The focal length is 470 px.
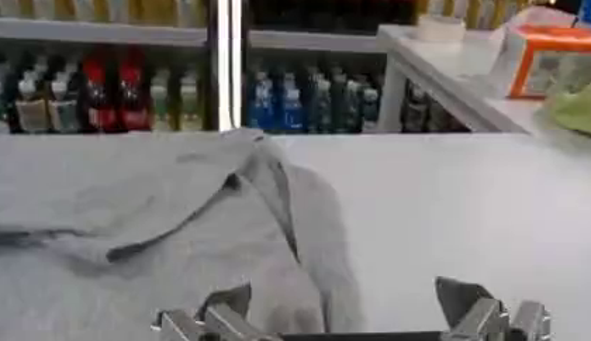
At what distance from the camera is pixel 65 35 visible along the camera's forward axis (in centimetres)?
107.7

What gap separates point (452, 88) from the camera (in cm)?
71.9

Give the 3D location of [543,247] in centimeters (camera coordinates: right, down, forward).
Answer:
(18.9, 5.8, 33.5)

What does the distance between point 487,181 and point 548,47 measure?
1.031 ft

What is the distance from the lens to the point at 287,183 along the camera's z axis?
0.381 metres

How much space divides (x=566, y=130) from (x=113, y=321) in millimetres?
552

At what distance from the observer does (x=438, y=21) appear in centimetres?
94.2

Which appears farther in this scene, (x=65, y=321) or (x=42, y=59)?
(x=42, y=59)

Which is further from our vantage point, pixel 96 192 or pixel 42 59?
pixel 42 59

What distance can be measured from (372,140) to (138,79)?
84.7 centimetres

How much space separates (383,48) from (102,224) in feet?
3.328

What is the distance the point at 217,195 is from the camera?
362mm

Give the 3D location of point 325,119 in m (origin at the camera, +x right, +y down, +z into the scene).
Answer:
(0.085, -0.138, 1.277)

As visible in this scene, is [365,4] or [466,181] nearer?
[466,181]

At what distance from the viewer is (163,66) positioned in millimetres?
1309

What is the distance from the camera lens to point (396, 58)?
1.013 metres

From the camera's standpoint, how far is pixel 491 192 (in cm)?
40.4

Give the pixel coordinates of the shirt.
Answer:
(78, 251)
